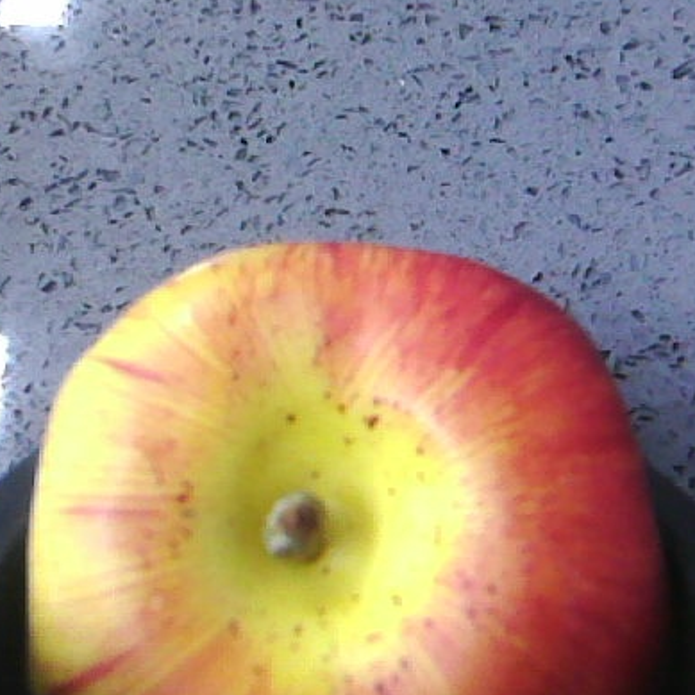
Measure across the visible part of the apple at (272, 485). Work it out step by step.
Physical size ≈ 5.7 cm
Opposite edges: (36, 485), (645, 485)
Size in pixels = 645 − 36 = 609 px
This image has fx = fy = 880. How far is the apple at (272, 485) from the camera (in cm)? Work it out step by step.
Depth = focal length × physical size ÷ size in pixels = 880 × 5.7 ÷ 609 = 8.2 cm
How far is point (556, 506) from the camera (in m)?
0.079
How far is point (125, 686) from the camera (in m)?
0.079
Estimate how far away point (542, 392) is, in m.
0.084
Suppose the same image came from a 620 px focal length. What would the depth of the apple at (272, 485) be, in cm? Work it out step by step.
Depth = focal length × physical size ÷ size in pixels = 620 × 5.7 ÷ 609 = 5.8 cm
